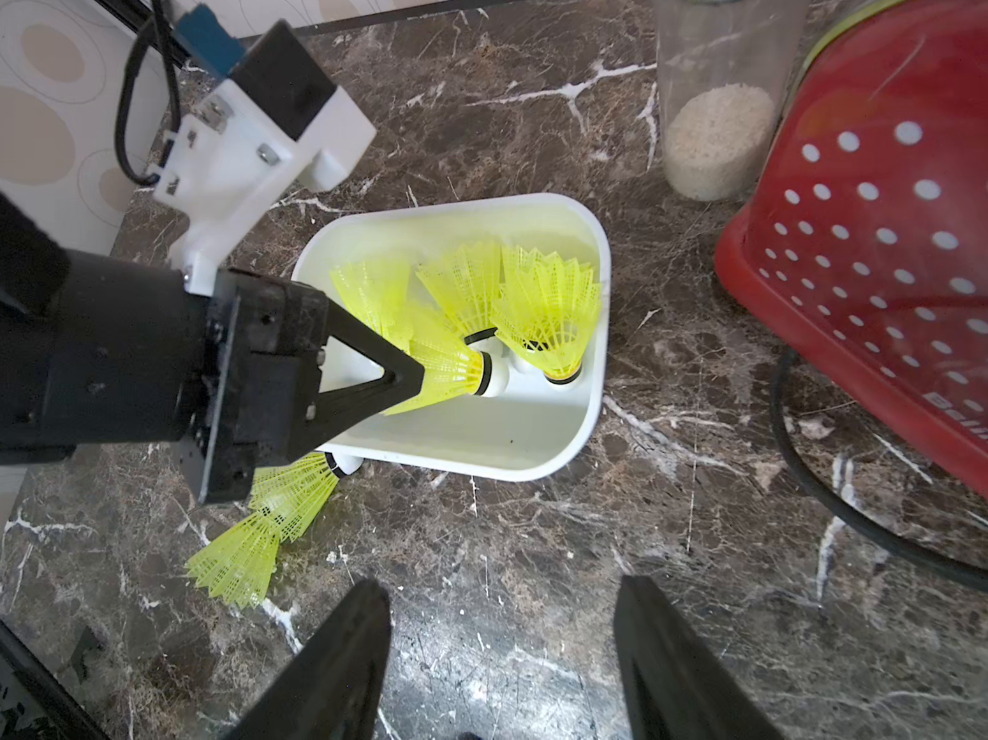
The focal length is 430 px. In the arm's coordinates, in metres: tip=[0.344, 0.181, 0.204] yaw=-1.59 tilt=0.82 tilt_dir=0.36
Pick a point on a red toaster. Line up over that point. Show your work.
Red toaster: at (952, 273)
Where the gripper would land: (618, 530)
Gap right in the image ≈ 0.120 m
Gap up in the image ≈ 0.082 m
Image right, in the arm's axes = (cos(yaw), sin(yaw)) = (cos(-1.59), sin(-1.59)) = (-0.019, -1.000)
Image up, in the arm's axes = (-sin(yaw), cos(yaw)) = (1.000, -0.019)
Move = gap right × image right + gap up × image up = 0.120 × (-0.019, -1.000) + 0.082 × (1.000, -0.019) = (0.080, -0.122) m
New position = tip + move = (0.344, 0.181) + (0.080, -0.122) = (0.424, 0.059) m
Length of the move = √(0.080² + (-0.122)²) = 0.146 m
Already lined up (within 0.02 m)? 0.146 ≥ 0.02, so no
